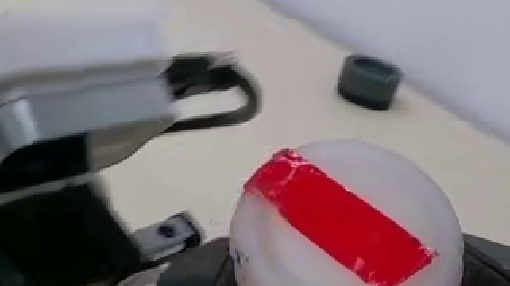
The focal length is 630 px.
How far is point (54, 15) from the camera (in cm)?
13.1
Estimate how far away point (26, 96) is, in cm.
12.4
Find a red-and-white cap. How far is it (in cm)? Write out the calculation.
Pixel: (343, 261)
Opposite edges: (237, 268), (459, 268)
Size in the image = 459 - 237 = 222 px
Actual size ≈ 3.1 cm
Depth = focal length × actual size / size in the image = 630 × 3.1 / 222 = 8.8 cm
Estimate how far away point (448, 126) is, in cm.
68.1
